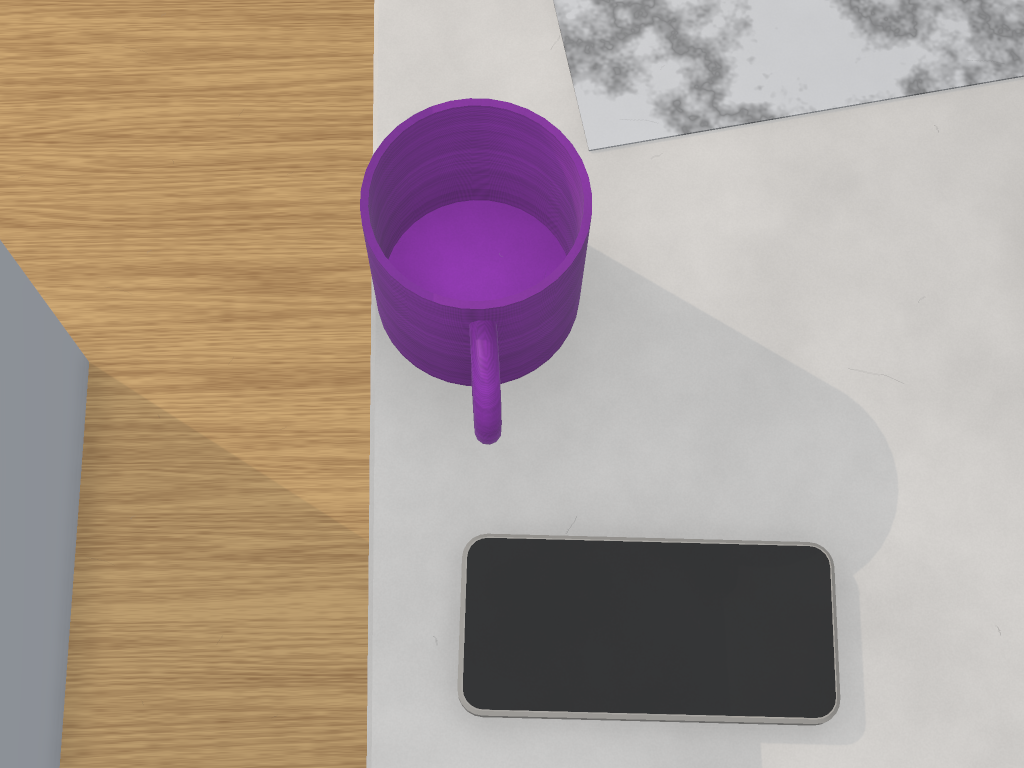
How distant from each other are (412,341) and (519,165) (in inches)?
3.18

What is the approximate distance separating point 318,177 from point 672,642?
1160 mm

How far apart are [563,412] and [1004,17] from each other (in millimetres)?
266

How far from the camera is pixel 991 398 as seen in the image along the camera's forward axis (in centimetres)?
61.8

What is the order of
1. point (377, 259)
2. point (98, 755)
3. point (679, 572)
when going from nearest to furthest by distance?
1. point (377, 259)
2. point (679, 572)
3. point (98, 755)

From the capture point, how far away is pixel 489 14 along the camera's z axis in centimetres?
67.3

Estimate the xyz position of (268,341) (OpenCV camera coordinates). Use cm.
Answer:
(-25.2, -4.4, 159.7)

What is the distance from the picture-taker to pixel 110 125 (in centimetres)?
167.6

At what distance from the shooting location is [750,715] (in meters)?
0.568

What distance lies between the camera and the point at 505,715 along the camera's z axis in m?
0.568

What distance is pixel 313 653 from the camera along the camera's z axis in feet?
4.899

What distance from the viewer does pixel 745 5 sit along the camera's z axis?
0.674 m

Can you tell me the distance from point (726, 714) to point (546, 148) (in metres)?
0.219

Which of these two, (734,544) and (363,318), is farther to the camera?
(363,318)

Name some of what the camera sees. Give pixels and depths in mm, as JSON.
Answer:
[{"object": "mug", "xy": [477, 239], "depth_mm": 633}]

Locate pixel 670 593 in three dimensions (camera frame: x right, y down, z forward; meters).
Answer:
(0.060, 0.079, 0.582)

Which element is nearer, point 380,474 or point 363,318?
point 380,474

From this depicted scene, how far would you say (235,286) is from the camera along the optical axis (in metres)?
1.617
